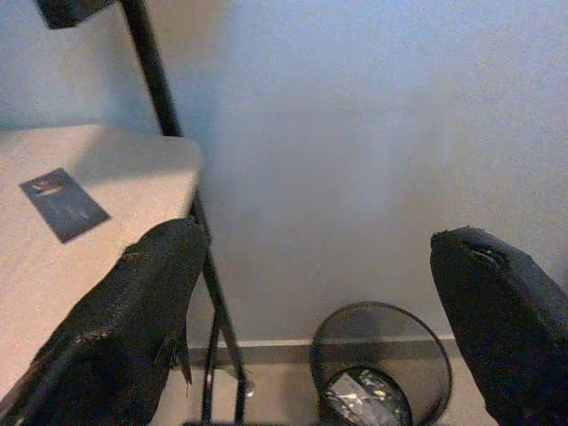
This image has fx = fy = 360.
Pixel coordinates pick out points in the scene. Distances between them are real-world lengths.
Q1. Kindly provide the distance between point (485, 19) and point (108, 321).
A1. 51.5 centimetres

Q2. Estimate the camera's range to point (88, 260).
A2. 30.8 centimetres

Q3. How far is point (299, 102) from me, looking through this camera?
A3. 49.2 centimetres

